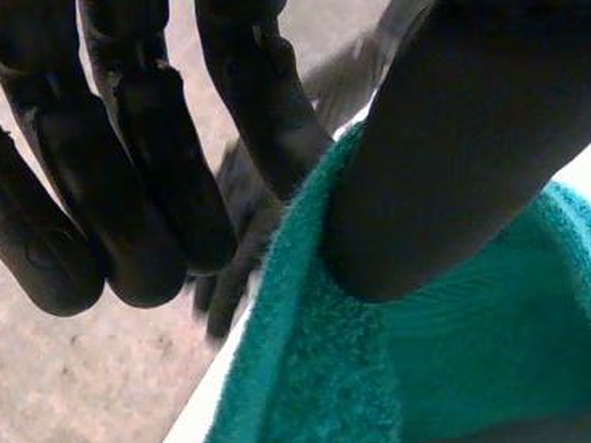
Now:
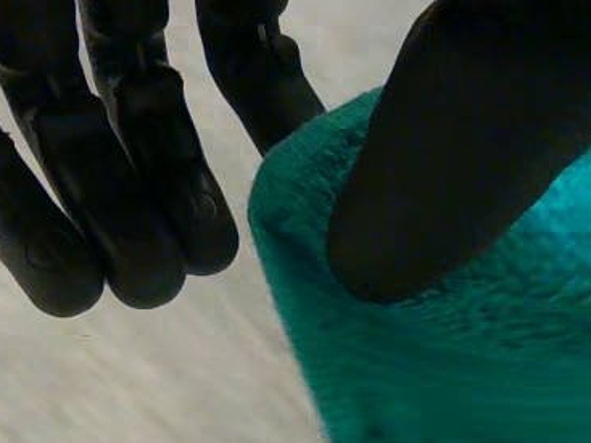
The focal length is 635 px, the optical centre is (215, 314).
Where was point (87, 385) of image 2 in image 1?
out of view
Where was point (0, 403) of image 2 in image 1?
out of view
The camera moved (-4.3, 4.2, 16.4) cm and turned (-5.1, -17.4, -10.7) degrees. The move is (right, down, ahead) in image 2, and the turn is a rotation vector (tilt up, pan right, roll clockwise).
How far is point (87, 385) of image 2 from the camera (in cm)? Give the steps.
In image 1: out of view, so can't triangulate
Depth ≈ 52.3 cm
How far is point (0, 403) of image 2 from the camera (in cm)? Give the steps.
In image 1: out of view, so can't triangulate
Depth ≈ 50.1 cm
